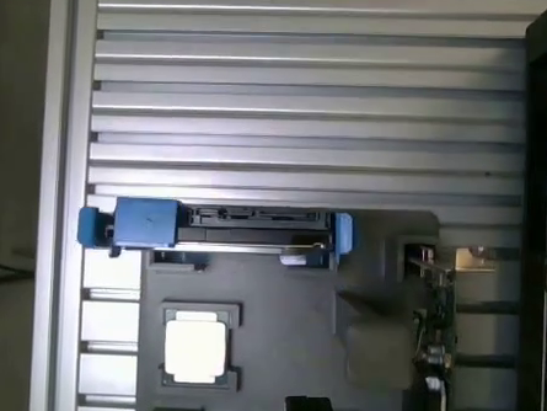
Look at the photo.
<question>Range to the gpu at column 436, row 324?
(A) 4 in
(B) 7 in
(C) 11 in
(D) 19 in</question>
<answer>C</answer>
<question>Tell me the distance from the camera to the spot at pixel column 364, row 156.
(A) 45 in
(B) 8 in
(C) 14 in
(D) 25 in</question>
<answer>C</answer>
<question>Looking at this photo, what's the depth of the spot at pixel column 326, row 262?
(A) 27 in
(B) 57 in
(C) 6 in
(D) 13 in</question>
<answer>D</answer>
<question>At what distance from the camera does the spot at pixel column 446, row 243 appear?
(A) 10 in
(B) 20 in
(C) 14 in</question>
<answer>C</answer>
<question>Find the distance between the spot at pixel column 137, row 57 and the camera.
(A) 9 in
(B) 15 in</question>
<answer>B</answer>
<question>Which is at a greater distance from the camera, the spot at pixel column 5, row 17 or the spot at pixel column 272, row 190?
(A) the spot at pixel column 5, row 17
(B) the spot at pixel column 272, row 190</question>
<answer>A</answer>
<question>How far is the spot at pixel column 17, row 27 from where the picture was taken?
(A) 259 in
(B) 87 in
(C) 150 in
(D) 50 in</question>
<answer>D</answer>
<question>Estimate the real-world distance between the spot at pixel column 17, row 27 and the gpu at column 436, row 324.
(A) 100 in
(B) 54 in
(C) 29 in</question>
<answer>B</answer>
